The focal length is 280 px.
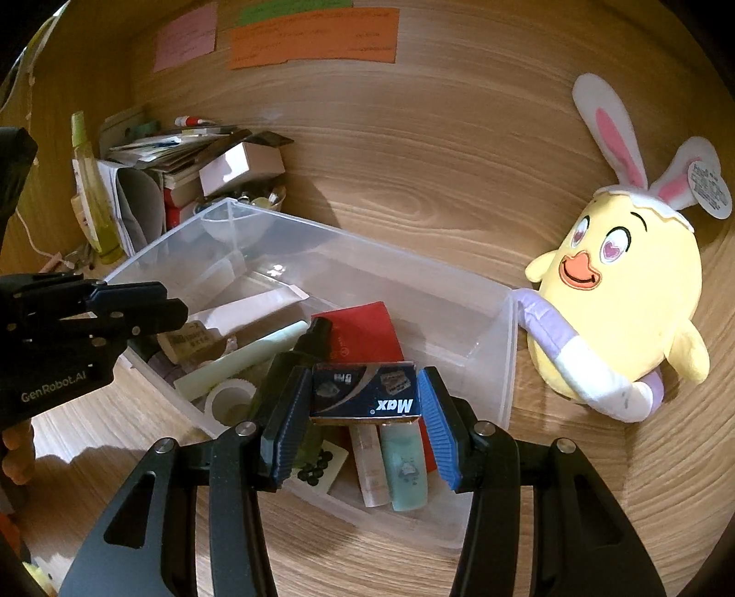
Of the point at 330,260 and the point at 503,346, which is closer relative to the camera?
the point at 503,346

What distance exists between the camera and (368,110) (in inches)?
9.24

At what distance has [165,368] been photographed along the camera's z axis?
0.15m

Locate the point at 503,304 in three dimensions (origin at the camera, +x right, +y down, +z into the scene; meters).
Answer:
(0.098, 0.000, 0.180)

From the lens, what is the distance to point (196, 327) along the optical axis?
0.18 metres

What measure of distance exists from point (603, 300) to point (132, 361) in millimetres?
271

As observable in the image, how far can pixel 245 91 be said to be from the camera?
0.820 ft

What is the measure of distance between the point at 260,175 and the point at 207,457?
0.28m

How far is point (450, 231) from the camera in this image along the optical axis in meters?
0.29

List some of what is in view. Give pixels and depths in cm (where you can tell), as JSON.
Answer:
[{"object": "clear plastic bin", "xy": [507, 348]}, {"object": "tape roll", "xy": [229, 399], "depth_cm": 15.3}, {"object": "red packet", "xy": [367, 335], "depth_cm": 19.4}]

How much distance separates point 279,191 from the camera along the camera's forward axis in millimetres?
288

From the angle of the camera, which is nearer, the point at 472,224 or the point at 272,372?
the point at 272,372

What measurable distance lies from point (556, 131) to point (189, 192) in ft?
1.28

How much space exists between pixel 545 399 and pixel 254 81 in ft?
1.46

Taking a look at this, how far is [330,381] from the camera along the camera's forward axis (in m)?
0.12

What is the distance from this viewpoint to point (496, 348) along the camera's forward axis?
0.532ft

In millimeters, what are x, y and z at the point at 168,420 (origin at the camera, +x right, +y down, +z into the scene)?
(-138, 82, 155)

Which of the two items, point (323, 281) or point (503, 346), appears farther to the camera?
point (323, 281)
